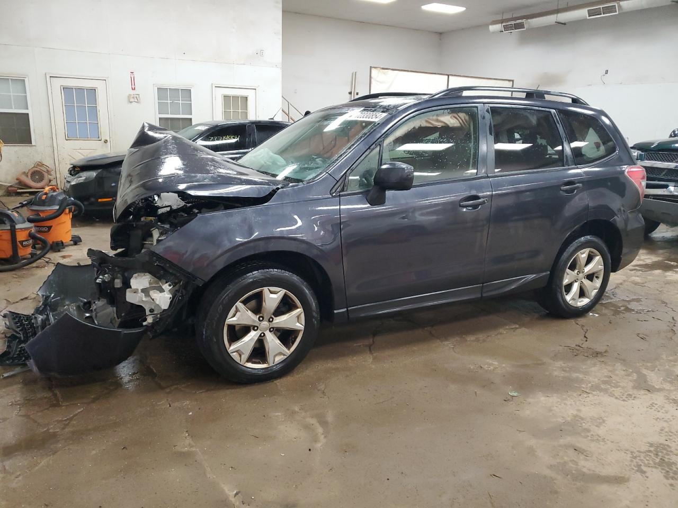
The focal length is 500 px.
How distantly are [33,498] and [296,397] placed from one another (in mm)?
1331

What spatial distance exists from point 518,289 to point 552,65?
13374 mm

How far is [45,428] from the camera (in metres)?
2.53

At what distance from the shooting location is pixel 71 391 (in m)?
2.86

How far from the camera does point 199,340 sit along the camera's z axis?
2.82 m

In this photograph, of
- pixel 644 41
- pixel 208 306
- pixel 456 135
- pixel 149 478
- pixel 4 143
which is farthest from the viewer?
pixel 644 41

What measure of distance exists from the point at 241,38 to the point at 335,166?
380 inches

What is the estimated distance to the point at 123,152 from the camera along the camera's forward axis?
8.00 m

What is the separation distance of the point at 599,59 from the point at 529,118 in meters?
12.0

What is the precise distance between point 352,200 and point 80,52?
9.57 metres

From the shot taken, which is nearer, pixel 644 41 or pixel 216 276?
pixel 216 276

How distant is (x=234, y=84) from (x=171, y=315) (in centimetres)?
988

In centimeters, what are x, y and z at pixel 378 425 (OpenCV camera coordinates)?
(21, 92, 267)

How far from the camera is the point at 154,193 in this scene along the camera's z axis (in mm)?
2668

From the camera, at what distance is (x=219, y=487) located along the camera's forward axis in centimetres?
218

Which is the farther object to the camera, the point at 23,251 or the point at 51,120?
the point at 51,120

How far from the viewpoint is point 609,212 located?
394cm

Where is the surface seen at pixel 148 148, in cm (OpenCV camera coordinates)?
(-125, -69, 326)

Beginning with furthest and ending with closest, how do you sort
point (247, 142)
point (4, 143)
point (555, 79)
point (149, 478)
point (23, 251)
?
point (555, 79), point (4, 143), point (247, 142), point (23, 251), point (149, 478)

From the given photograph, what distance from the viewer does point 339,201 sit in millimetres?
3018

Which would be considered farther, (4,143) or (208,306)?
(4,143)

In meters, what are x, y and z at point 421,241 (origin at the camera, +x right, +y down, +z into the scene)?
(0.54, -0.08, 3.24)

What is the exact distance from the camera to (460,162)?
11.2ft
